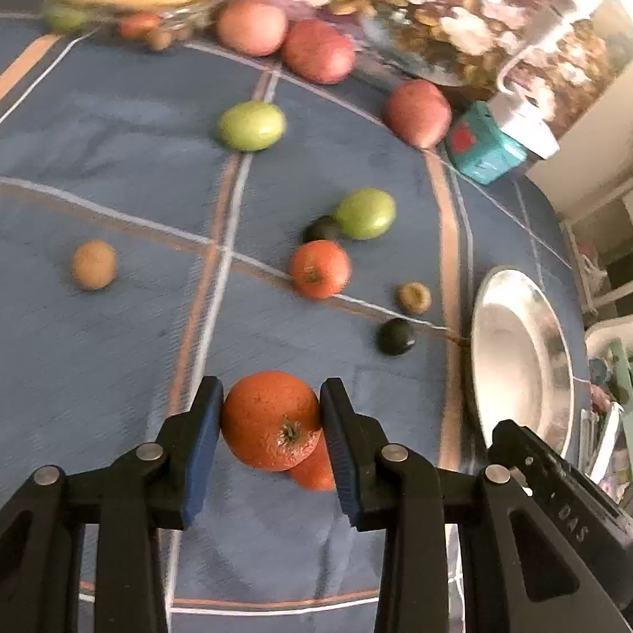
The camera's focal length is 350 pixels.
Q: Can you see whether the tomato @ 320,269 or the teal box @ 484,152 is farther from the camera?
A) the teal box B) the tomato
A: A
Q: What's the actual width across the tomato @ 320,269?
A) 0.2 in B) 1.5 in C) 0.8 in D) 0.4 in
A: B
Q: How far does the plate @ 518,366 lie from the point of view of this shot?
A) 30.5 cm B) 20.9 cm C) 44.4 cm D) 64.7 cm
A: A
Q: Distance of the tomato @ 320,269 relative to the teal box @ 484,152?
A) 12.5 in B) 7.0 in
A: A
